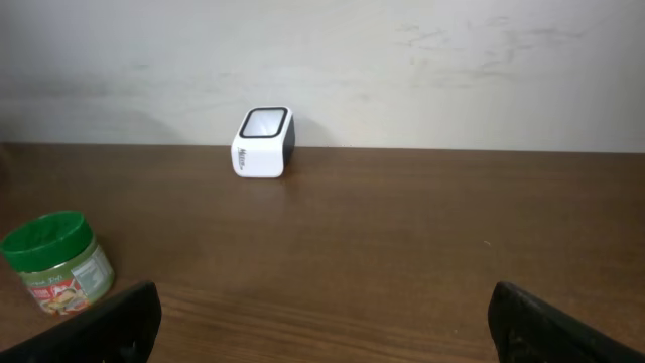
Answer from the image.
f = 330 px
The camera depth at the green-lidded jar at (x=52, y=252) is 29.1 cm.
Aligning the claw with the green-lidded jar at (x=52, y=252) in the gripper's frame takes 24.1 cm to the left and 10.9 cm down.
